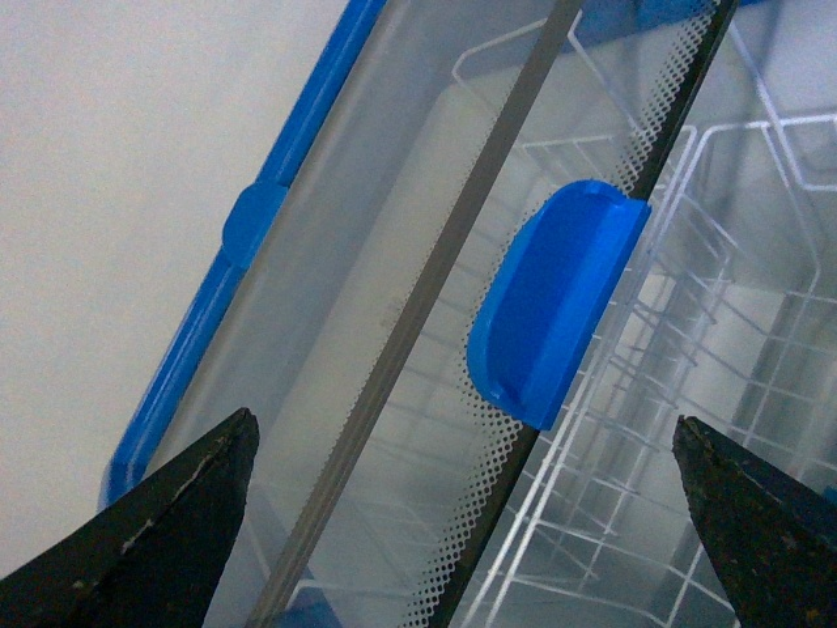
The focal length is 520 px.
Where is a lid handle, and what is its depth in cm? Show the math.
Location: (556, 302)
Opposite edges: (497, 407), (601, 182)
Span in pixels = √((601 − 497)² + (407 − 182)²) = 248 px
Actual span ≈ 8.0 cm
Distance = focal length × actual span / span in pixels = 520 × 8.0 / 248 = 16.8 cm
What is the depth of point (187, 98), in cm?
46.7
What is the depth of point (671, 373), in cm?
47.8
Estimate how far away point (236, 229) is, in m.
0.446
